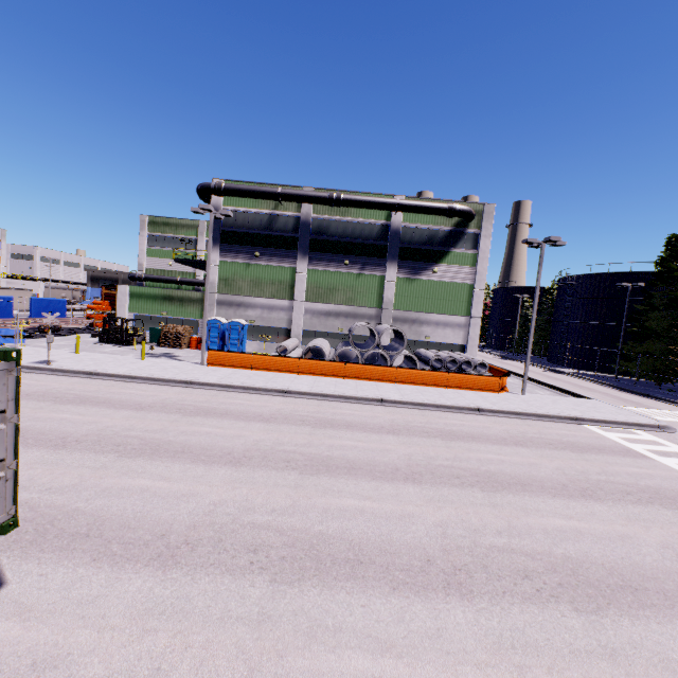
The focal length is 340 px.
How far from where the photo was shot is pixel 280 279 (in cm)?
3066

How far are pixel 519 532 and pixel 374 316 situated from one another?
951 inches

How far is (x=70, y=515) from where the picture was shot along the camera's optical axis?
6.71 meters

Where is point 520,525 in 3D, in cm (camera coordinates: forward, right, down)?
(778, 417, 429)

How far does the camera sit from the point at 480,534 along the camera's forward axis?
732 cm

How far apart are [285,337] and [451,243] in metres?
17.2

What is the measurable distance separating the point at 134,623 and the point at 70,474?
518cm

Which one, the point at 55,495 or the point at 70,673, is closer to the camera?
the point at 70,673

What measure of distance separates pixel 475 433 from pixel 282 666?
11743 mm

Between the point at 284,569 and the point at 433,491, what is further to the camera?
the point at 433,491

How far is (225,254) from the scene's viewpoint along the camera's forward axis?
100 ft

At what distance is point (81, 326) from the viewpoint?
3866 centimetres

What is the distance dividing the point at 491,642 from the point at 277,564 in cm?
346

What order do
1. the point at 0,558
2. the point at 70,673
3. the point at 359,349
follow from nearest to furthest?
1. the point at 70,673
2. the point at 0,558
3. the point at 359,349

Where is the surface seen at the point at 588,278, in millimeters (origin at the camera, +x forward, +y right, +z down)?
(43062, 31691, -7738)

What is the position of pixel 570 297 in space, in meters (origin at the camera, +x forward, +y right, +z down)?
(45.50, 31.07, -5.62)

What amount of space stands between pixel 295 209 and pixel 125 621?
97.9 ft

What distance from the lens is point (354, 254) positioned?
3042 centimetres

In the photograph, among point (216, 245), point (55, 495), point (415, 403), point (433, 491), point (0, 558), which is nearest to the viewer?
point (0, 558)

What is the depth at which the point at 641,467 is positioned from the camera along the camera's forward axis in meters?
12.0

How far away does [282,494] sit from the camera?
819cm

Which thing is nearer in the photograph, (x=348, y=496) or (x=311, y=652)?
(x=311, y=652)

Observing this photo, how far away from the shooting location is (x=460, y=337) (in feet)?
101
